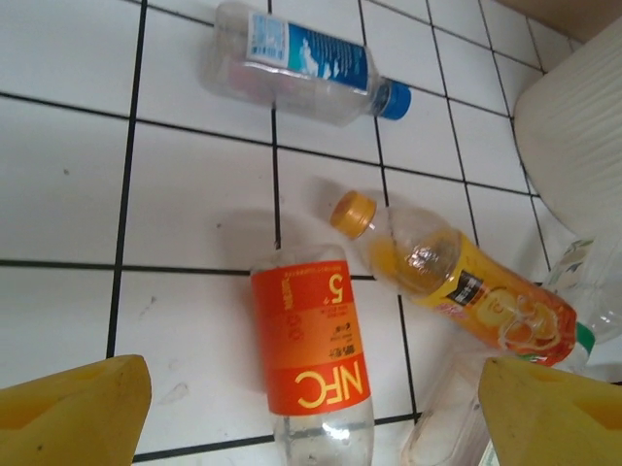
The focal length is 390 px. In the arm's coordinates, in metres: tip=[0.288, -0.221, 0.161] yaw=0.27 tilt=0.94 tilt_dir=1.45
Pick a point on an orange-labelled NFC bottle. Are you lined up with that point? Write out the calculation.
Orange-labelled NFC bottle: pixel (312, 353)
Where the gripper would land if lowered vertically: (192, 381)
Error right in the picture ≈ 0.046 m
Error up in the picture ≈ 0.013 m
Picture right, in the arm's axes = (cos(yaw), sin(yaw)) = (cos(0.27), sin(0.27)) = (0.964, 0.267)
Picture up, in the arm's axes = (-sin(yaw), cos(yaw)) = (-0.267, 0.964)
Move = error right · picture right + error up · picture up = 0.046 · (0.964, 0.267) + 0.013 · (-0.267, 0.964) = (0.041, 0.025) m
New position = tip + move = (0.288, -0.221) + (0.041, 0.025) = (0.329, -0.196) m
Length of the move = √(0.041² + 0.025²) = 0.048 m
Lined up (within 0.02 m)? 0.048 ≥ 0.02, so no
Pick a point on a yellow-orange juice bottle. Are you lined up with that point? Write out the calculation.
Yellow-orange juice bottle: pixel (457, 285)
Where the gripper would land if lowered vertically: (192, 381)
Error right in the picture ≈ 0.154 m
Error up in the picture ≈ 0.060 m
Picture right, in the arm's axes = (cos(yaw), sin(yaw)) = (cos(0.27), sin(0.27)) = (0.964, 0.267)
Picture up, in the arm's axes = (-sin(yaw), cos(yaw)) = (-0.267, 0.964)
Move = error right · picture right + error up · picture up = 0.154 · (0.964, 0.267) + 0.060 · (-0.267, 0.964) = (0.132, 0.099) m
New position = tip + move = (0.288, -0.221) + (0.132, 0.099) = (0.420, -0.122) m
Length of the move = √(0.132² + 0.099²) = 0.165 m
Lined up (within 0.02 m)? 0.165 ≥ 0.02, so no
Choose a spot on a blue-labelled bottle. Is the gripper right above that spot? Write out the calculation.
Blue-labelled bottle: pixel (300, 63)
Where the gripper would land if lowered vertically: (192, 381)
Error right in the picture ≈ 0.037 m
Error up in the picture ≈ 0.201 m
Picture right, in the arm's axes = (cos(yaw), sin(yaw)) = (cos(0.27), sin(0.27)) = (0.964, 0.267)
Picture up, in the arm's axes = (-sin(yaw), cos(yaw)) = (-0.267, 0.964)
Move = error right · picture right + error up · picture up = 0.037 · (0.964, 0.267) + 0.201 · (-0.267, 0.964) = (-0.018, 0.204) m
New position = tip + move = (0.288, -0.221) + (-0.018, 0.204) = (0.270, -0.017) m
Length of the move = √((-0.018)² + 0.204²) = 0.205 m
Lined up (within 0.02 m)? 0.205 ≥ 0.02, so no
